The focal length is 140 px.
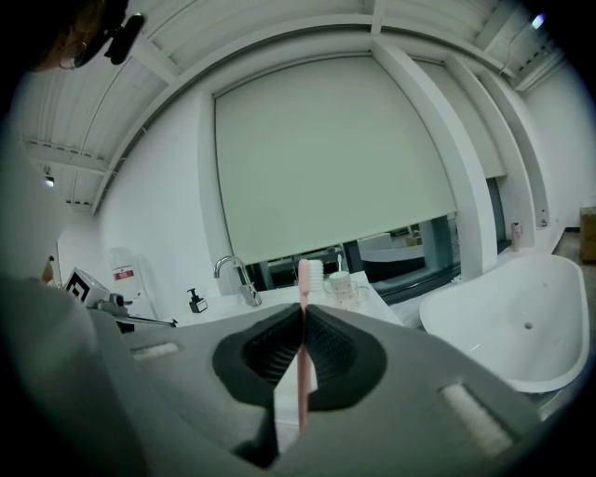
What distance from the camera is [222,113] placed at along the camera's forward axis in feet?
3.022

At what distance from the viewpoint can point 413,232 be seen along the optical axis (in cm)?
283.9

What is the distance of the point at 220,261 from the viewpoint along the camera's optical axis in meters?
0.544

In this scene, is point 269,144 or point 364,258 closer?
point 269,144

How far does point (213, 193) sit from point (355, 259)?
1046 mm

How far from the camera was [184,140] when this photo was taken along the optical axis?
30.56 inches

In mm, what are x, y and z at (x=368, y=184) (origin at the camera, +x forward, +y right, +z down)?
(756, 404, -300)

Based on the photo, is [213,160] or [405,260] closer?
[213,160]

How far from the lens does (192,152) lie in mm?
757

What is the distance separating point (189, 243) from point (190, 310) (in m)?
0.419

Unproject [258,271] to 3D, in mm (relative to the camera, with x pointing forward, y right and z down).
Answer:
(1174, -358, 311)

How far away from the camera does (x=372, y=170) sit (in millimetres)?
748

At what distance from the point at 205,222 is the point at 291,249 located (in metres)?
0.556

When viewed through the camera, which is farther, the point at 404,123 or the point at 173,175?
the point at 173,175

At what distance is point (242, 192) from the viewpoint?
889 mm

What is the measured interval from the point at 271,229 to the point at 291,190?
10.56 inches

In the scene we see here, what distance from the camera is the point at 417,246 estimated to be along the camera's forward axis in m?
1.503
